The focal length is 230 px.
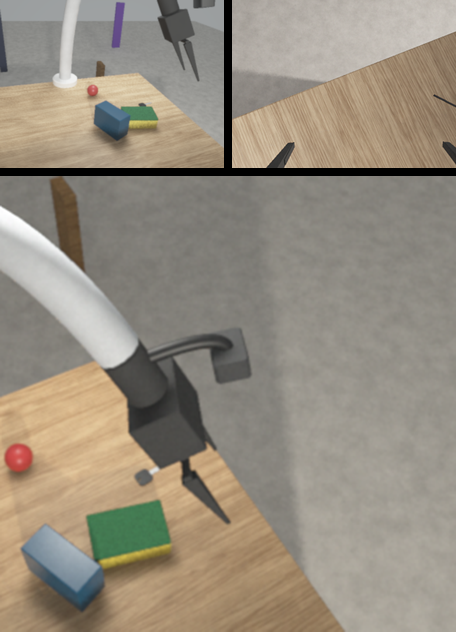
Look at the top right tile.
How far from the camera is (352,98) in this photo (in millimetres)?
354

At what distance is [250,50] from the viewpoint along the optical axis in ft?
3.92

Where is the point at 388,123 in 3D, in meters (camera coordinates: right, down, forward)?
(0.070, 0.062, 0.352)

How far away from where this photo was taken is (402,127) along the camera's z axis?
0.35 meters

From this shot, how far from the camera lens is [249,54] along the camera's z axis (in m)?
1.19

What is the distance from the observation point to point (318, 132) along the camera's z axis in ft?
1.09

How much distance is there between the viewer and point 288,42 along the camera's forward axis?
48.54 inches

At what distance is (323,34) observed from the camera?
127.4 centimetres

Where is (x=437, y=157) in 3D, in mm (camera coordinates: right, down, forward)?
(149, 116, 349)

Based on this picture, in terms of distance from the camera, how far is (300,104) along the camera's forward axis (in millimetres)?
340

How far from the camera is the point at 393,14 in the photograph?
137.3 cm
